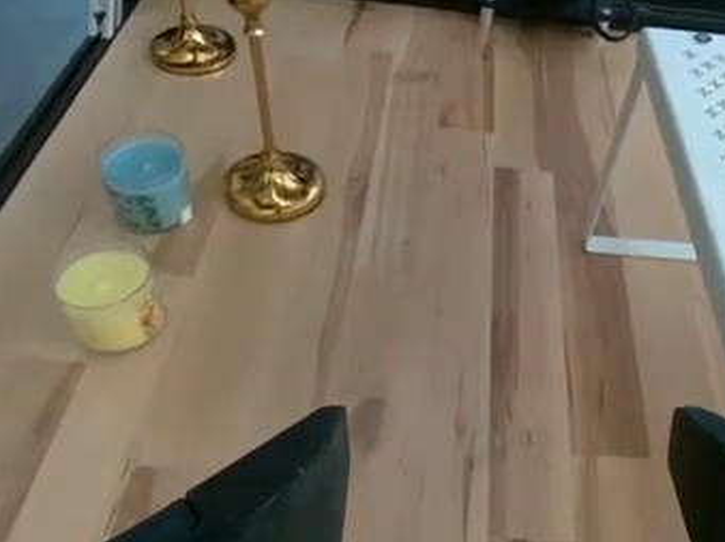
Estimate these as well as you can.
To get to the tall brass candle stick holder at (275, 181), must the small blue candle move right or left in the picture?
Right.
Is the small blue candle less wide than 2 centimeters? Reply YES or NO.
NO.
